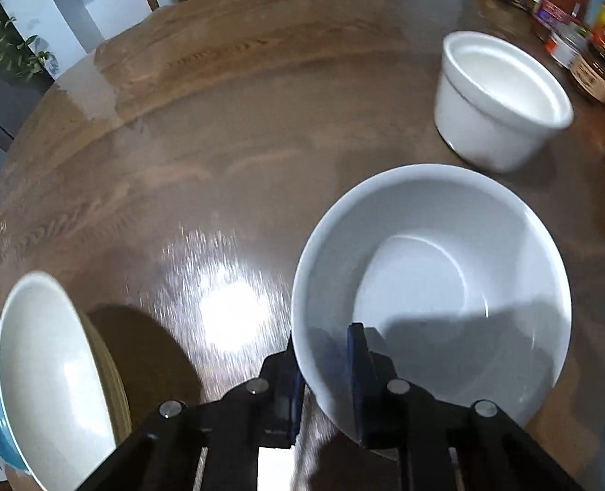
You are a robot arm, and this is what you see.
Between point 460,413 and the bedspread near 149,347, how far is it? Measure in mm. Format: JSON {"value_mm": null}
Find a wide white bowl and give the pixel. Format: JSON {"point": [433, 291]}
